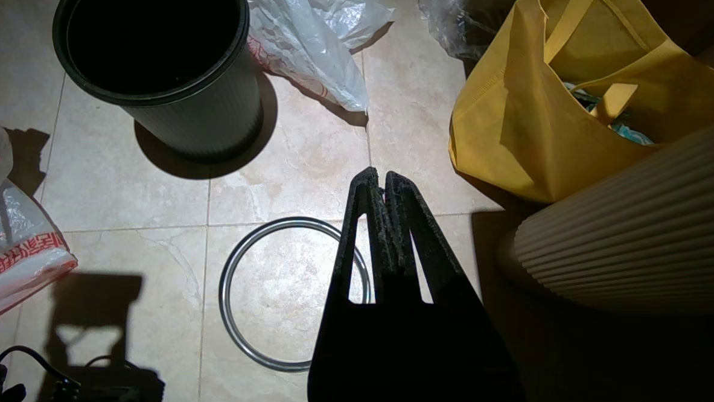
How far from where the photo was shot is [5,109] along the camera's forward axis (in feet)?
2.430

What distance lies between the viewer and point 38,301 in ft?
2.133

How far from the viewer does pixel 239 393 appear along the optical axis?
0.624 m

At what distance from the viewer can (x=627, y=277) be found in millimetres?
429

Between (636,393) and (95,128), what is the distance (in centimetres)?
109.4

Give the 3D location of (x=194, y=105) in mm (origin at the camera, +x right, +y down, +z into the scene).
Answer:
(-221, -129, 521)

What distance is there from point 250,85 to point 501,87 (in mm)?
395

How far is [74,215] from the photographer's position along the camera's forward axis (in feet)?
2.280

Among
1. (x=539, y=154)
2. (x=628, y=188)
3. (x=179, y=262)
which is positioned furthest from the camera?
(x=179, y=262)

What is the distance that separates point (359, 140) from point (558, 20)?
1.266 feet

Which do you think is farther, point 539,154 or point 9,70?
point 9,70

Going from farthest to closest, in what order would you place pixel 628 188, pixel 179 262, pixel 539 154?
pixel 179 262 > pixel 539 154 > pixel 628 188

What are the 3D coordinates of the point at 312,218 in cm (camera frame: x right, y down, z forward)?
(-8.3, 3.1, 71.1)

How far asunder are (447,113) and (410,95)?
8.5 cm

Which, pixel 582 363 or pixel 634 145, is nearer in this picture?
pixel 634 145

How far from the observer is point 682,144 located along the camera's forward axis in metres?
0.344

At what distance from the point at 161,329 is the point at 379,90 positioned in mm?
599

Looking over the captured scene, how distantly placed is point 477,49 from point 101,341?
2.860ft

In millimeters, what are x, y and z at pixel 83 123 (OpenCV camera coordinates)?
(-536, -152, 744)

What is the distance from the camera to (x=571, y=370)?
0.661 metres

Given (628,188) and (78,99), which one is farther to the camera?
(78,99)

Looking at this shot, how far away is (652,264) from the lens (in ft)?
1.268

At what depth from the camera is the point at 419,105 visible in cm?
78.7
